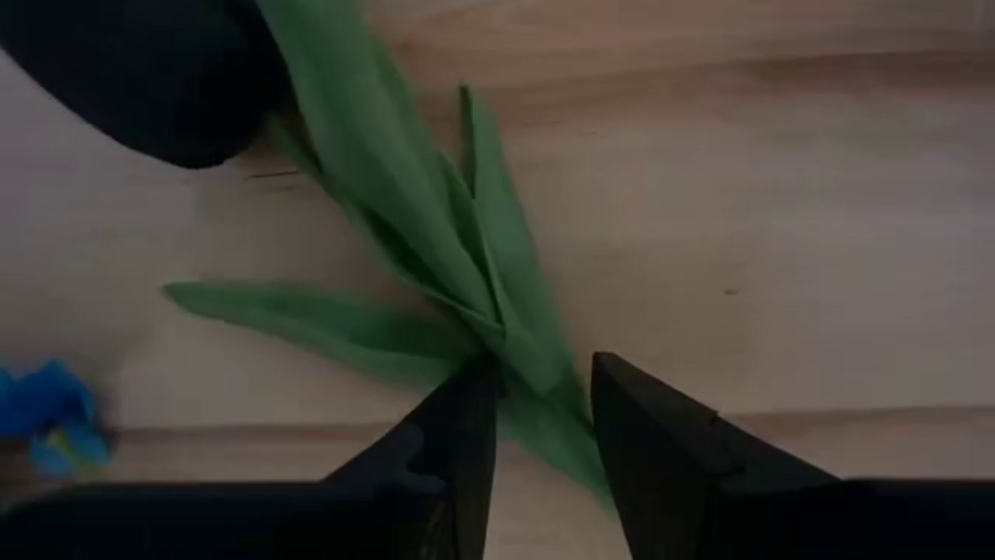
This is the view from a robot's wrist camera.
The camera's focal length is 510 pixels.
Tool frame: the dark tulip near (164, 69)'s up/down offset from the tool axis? up: 6.1 centimetres
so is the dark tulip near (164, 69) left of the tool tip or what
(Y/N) Y
